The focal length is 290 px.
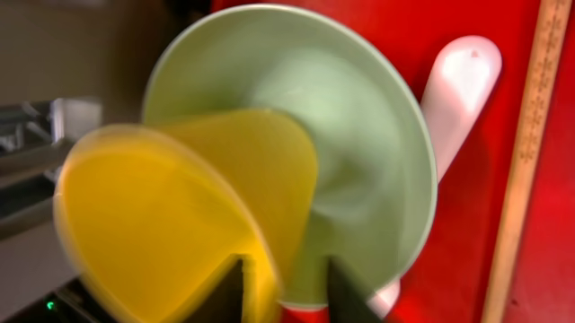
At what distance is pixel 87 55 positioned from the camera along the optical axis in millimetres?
111

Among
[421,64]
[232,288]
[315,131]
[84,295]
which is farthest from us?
[84,295]

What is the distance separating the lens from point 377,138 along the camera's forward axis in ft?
0.431

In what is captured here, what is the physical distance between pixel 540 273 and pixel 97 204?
0.591 feet

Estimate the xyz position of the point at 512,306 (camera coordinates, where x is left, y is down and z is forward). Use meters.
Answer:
(-0.107, 0.068, 0.135)

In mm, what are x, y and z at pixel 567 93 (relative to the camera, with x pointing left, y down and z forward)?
(-101, -24, 103)

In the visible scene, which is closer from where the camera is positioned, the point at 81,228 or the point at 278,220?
the point at 278,220

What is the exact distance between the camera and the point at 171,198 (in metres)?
0.118

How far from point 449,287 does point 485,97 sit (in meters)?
0.094

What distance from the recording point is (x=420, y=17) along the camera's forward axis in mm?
113

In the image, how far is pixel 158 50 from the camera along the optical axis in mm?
137

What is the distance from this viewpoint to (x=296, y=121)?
14.0 centimetres

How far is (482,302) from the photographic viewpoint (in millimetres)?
140

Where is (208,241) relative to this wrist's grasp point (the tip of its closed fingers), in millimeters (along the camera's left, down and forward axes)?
(31, -1, 26)

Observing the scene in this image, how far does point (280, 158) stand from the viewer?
0.099 m

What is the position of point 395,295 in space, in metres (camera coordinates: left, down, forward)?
(-0.058, 0.071, 0.153)

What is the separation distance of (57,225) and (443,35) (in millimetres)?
190

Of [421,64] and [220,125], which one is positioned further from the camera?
[421,64]

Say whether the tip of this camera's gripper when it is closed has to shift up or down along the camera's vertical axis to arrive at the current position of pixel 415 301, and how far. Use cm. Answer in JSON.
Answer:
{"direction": "down", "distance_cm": 4.1}

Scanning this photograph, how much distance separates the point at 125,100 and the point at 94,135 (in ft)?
0.069

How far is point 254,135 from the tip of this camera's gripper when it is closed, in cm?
4.5

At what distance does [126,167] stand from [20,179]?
5.5 cm

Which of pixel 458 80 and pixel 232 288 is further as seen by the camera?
pixel 458 80

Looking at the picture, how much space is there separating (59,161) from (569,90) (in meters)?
0.202

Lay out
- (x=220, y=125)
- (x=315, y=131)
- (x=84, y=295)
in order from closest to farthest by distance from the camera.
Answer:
1. (x=220, y=125)
2. (x=315, y=131)
3. (x=84, y=295)

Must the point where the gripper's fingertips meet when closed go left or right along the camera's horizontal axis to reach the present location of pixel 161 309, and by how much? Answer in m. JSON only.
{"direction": "left", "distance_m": 0.045}

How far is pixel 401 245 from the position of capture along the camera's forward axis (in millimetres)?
104
